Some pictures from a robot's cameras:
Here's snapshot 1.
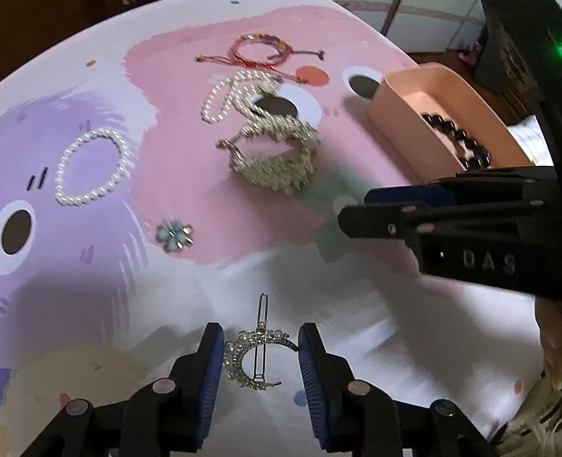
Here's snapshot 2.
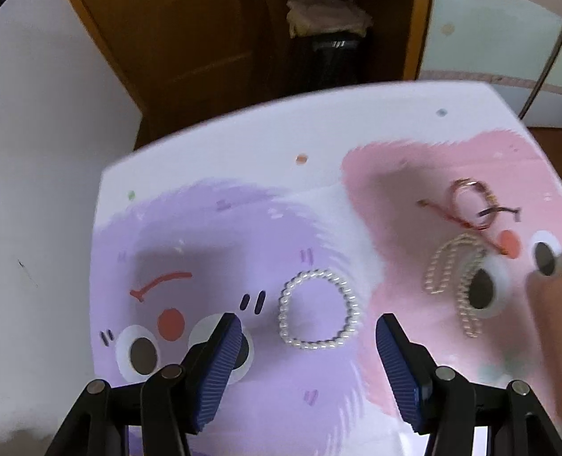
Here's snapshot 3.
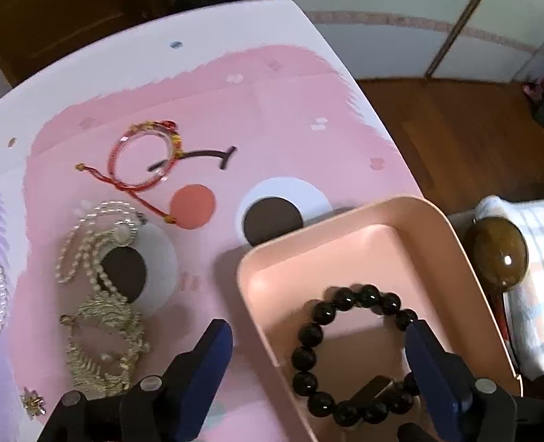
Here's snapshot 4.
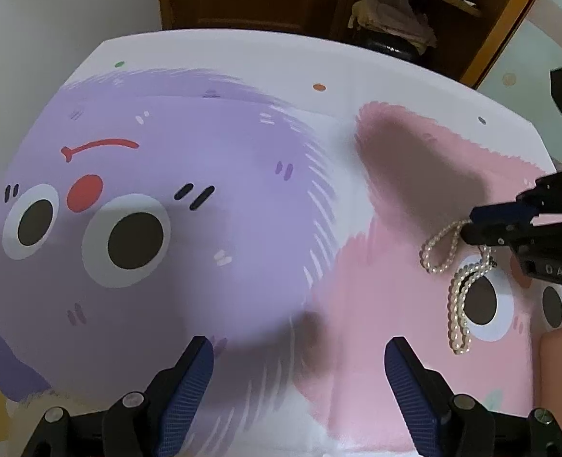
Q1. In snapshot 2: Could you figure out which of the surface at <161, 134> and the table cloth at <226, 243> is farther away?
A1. The surface at <161, 134>

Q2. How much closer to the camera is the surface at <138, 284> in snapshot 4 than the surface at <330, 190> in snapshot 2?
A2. 11.7 centimetres

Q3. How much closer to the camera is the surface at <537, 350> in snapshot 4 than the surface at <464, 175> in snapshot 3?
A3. 88.0 centimetres

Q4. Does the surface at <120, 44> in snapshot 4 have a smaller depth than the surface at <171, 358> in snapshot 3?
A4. No

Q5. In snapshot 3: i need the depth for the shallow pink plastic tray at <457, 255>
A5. 15.7 centimetres

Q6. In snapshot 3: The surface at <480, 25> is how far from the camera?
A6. 86.6 centimetres

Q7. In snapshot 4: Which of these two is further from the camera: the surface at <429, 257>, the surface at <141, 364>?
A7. The surface at <429, 257>

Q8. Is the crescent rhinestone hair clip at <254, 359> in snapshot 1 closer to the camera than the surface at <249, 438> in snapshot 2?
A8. Yes

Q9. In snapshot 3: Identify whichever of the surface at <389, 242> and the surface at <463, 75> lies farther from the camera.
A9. The surface at <463, 75>

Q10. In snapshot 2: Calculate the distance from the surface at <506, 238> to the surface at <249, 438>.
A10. 33.0 centimetres

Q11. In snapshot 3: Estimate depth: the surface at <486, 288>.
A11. 31.9 centimetres

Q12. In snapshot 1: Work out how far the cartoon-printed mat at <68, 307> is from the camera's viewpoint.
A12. 15.9 centimetres

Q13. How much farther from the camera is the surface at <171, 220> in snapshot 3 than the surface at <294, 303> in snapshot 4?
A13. 3.4 centimetres

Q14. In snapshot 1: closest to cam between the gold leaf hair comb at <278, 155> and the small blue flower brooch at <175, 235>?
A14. The small blue flower brooch

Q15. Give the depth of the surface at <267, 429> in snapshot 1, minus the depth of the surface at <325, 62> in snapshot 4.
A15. -14.0 centimetres

